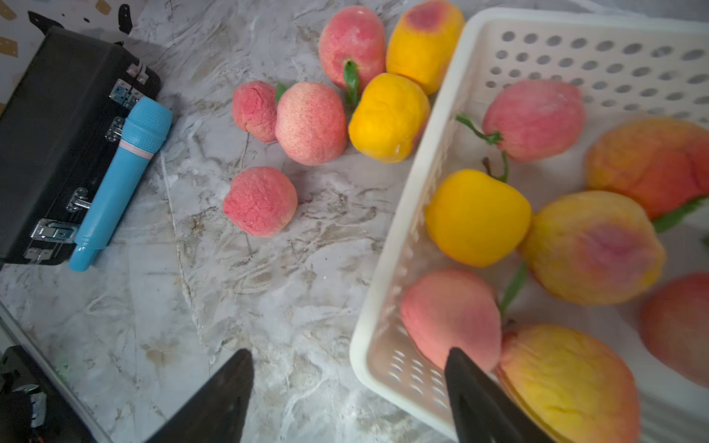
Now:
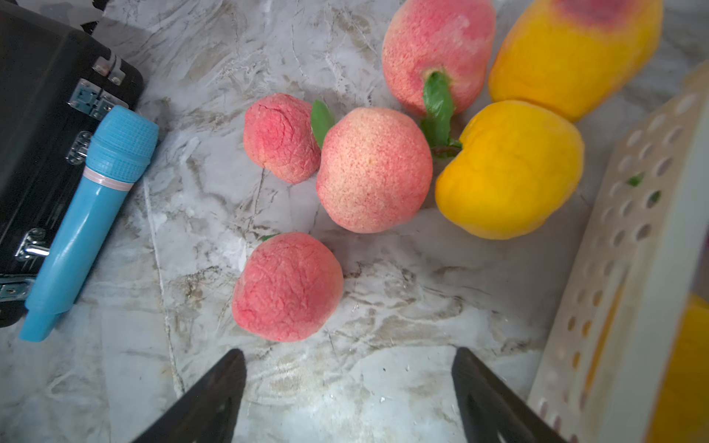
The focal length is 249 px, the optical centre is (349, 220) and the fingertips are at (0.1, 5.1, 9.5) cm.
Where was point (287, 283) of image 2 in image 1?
[255, 185]
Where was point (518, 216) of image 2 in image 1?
[384, 137]
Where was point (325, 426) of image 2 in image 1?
[287, 300]
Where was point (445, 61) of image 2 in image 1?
[351, 53]
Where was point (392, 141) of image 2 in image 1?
[314, 97]
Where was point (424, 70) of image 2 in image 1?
[342, 60]
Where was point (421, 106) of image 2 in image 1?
[344, 84]
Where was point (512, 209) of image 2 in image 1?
[379, 133]
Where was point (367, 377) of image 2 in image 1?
[315, 265]
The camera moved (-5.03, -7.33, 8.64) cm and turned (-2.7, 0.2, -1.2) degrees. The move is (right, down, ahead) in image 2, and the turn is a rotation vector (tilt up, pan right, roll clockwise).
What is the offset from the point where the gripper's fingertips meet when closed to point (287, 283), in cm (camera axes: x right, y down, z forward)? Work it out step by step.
Match in image 1: (255, 185)
Lens distortion: small
Corrected for the turn = (255, 185) rotated by (2.7, -0.2, 1.2) degrees = (254, 171)
Parallax in y = 171 - 283 = -112 px
Pixels from centre = 171 - 220 = -49 px
Depth = (focal length · move down - pixels from centre · move ahead) / parallax = (249 · (-7.33) - (-49) · 8.64) / (-112) = (-1825.17 - (-423.36)) / (-112) = -1401.81 / (-112) = 12.5 cm
Right of the camera ≈ -3.1 cm
Down from the camera ≈ 3.0 cm
From the fingertips = (right, down, depth) - fingertips = (-3.1, 3.0, 12.5) - (0.1, 5.1, 9.5) = (-3.2, -2.1, 3.0) cm
Between the fingers? no
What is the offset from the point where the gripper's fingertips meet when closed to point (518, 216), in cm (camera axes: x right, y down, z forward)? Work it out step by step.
Match in image 1: (384, 137)
Lens distortion: small
Corrected for the turn = (384, 137) rotated by (2.7, -0.2, 1.2) degrees = (386, 125)
Parallax in x = 386 - 518 = -132 px
Pixels from centre = 386 - 349 = 37 px
Depth = (focal length · move right - pixels from centre · move ahead) / parallax = (249 · (-5.03) - 37 · 8.64) / (-132) = (-1252.47 - 319.68) / (-132) = -1572.15 / (-132) = 11.9 cm
Right of the camera = (x - centre x) · depth / focal length = (518 - 349) · 11.9 / 249 = 8.1 cm
Down from the camera = (y - centre y) · depth / focal length = (216 - 220) · 11.9 / 249 = -0.2 cm
From the fingertips = (right, down, depth) - fingertips = (8.1, -0.2, 11.9) - (0.1, 5.1, 9.5) = (8.0, -5.3, 2.4) cm
Between the fingers? no
